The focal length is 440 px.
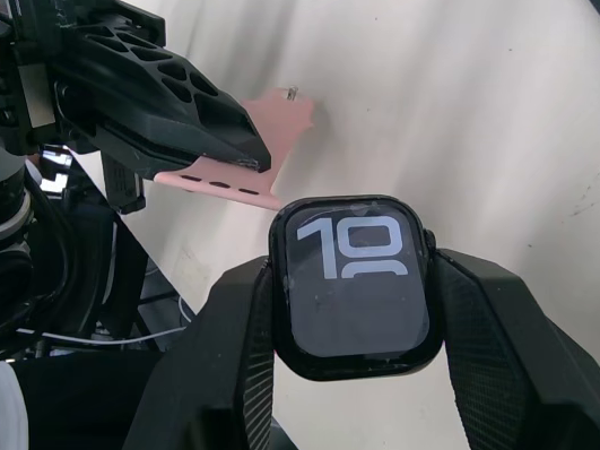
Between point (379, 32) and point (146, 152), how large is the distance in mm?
120

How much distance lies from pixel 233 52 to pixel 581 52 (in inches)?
8.38

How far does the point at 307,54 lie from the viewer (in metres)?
0.23

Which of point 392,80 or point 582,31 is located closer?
point 582,31

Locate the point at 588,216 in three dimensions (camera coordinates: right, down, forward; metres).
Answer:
(0.084, -0.002, 0.128)

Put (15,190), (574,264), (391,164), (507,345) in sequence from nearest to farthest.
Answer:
(507,345), (574,264), (391,164), (15,190)

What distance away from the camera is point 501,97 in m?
0.15

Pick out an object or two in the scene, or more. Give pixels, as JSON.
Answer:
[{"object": "pale pink strap", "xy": [279, 124]}]

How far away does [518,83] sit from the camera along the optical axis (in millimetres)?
147

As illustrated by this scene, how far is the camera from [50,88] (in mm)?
146

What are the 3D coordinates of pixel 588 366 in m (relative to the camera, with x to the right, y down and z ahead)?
(0.040, 0.020, 0.062)

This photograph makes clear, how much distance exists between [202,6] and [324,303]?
30.8 cm

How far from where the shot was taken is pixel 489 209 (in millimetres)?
151

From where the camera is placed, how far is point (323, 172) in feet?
0.70

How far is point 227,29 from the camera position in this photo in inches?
11.80

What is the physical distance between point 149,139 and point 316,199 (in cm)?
5.9

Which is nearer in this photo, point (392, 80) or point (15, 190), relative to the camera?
point (392, 80)

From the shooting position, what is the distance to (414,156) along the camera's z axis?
17.7cm
